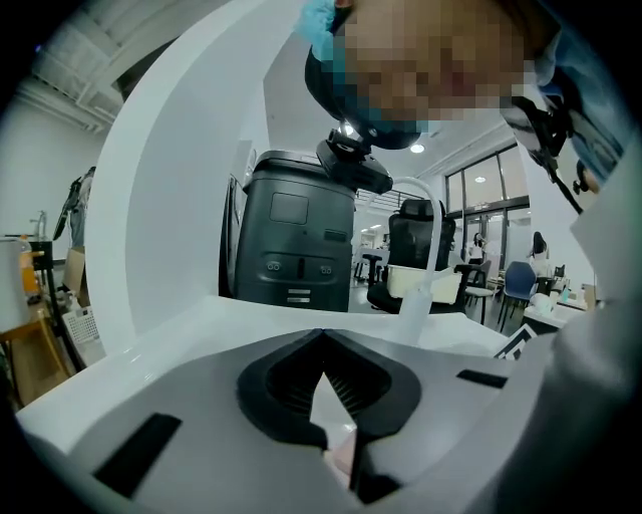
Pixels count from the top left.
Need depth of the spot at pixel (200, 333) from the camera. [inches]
7.6 in
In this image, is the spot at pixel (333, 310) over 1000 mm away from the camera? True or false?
False
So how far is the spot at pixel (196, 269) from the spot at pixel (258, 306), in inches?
5.9 in
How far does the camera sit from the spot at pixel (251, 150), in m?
1.483 m
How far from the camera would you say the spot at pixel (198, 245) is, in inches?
9.8 in
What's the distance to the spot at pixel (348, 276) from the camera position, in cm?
73.0 cm
